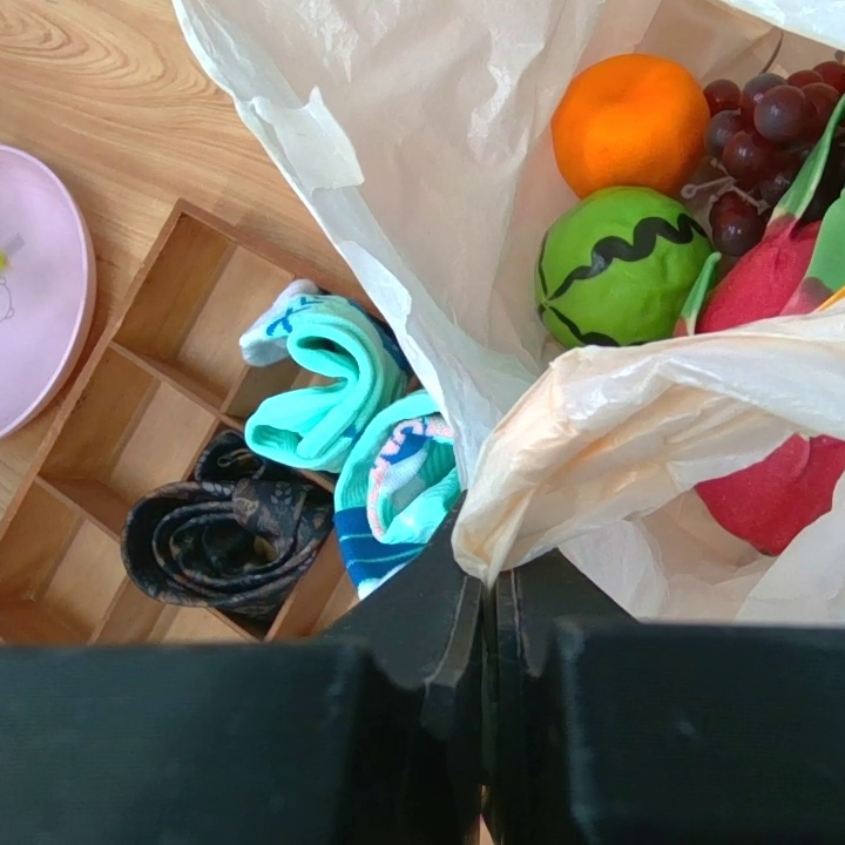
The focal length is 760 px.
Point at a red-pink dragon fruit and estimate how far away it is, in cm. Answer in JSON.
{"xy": [775, 485], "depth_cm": 29.5}
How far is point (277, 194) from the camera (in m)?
0.451
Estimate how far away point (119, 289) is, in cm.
47.0
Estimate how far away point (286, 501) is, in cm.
34.9
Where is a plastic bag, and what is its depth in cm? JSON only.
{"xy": [809, 371], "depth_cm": 11.1}
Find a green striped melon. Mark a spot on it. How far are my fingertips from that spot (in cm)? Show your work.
Where the fingertips would meet: at (489, 507), depth: about 14.9 cm
Green striped melon: at (615, 268), depth: about 31.0 cm
Ahead = object depth - fingertip depth = 31.0 - 14.9 = 16.1 cm
Right of the fingertips: about 5.1 cm
Down from the fingertips: about -7.9 cm
Straight-line distance = sqrt(ahead^2 + right^2 + down^2) = sqrt(16.1^2 + 5.1^2 + (-7.9)^2) = 18.6 cm
